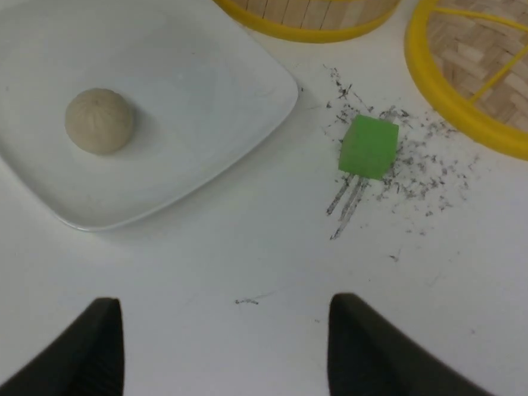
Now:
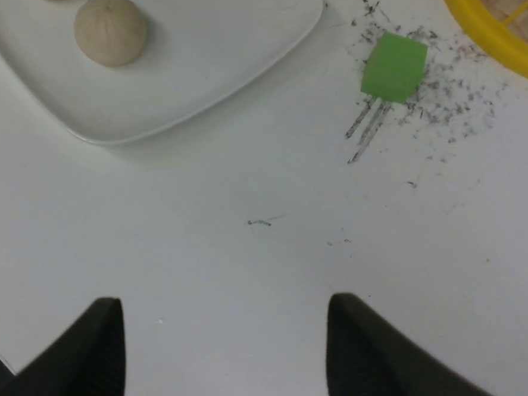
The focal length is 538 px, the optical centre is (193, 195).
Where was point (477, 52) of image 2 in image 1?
[447, 128]
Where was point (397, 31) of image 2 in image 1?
[370, 112]
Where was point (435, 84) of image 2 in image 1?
[409, 160]
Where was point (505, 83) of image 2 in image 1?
[476, 156]
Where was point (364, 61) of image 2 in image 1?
[340, 141]
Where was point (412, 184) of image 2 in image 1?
[394, 258]
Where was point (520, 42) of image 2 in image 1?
[486, 119]
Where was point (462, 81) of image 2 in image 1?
[435, 157]
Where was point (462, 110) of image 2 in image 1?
[437, 184]
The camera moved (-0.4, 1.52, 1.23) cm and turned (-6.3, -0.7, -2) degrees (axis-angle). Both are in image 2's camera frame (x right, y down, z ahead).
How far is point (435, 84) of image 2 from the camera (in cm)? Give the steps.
Same point in image 1: (409, 160)
Lens distortion: small
Corrected for the turn = (409, 160) rotated by (6.3, 0.7, 2) degrees = (422, 107)
Disparity in y = 107 - 84 = 23 px
Pixels from centre = 107 - 195 = -88 px
Depth = (focal length × move down - pixels from centre × move ahead) / disparity = (538 × 1.52 - (-88) × 1.23) / 23 = (817.76 - (-108.24)) / 23 = 926 / 23 = 40.3 cm
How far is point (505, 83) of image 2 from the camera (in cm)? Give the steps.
Same point in image 1: (476, 156)
Lens distortion: small
Corrected for the turn = (476, 156) rotated by (6.3, 0.7, 2) degrees = (491, 106)
Disparity in y = 106 - 83 = 23 px
Pixels from centre = 106 - 195 = -89 px
Depth = (focal length × move down - pixels from centre × move ahead) / disparity = (538 × 1.52 - (-89) × 1.23) / 23 = (817.76 - (-109.47)) / 23 = 927.23 / 23 = 40.3 cm
